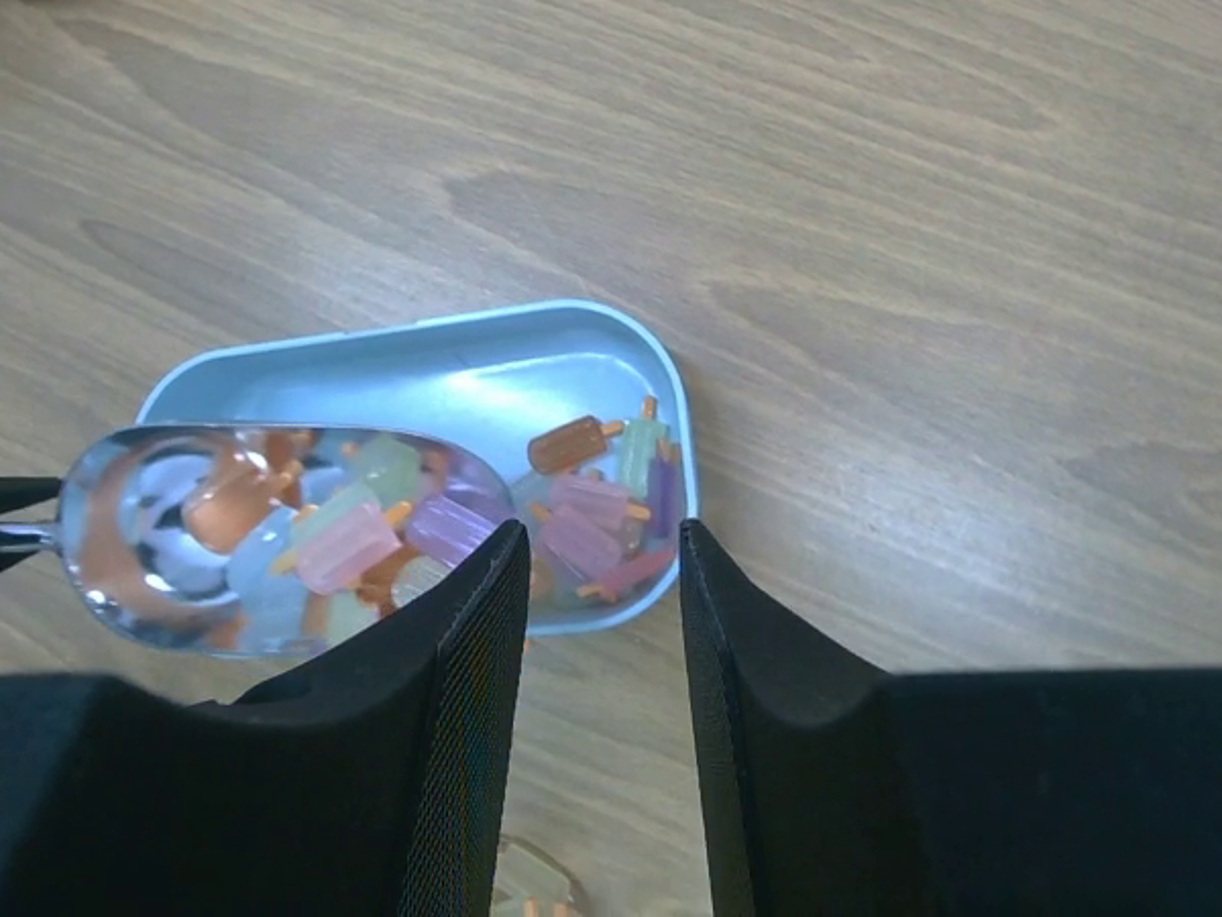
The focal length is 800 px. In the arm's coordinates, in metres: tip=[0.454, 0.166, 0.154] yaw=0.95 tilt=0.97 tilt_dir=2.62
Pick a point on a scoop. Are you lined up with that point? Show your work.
Scoop: pixel (182, 549)
Spot straight below the gripper: (667, 524)
Offset right in the picture ≈ -0.111 m
Offset up in the picture ≈ -0.003 m
Picture right, in the arm's axes = (cos(yaw), sin(yaw)) = (cos(0.95), sin(0.95)) = (0.582, 0.813)
Picture up, in the arm's axes = (-sin(yaw), cos(yaw)) = (-0.813, 0.582)
Move = offset right × picture right + offset up × picture up = -0.111 × (0.582, 0.813) + (-0.003) × (-0.813, 0.582) = (-0.062, -0.092) m
New position = tip + move = (0.454, 0.166) + (-0.062, -0.092) = (0.392, 0.074) m
Distance to move = √((-0.062)² + (-0.092)²) = 0.111 m
Lined up (within 0.02 m)? 0.111 ≥ 0.02, so no
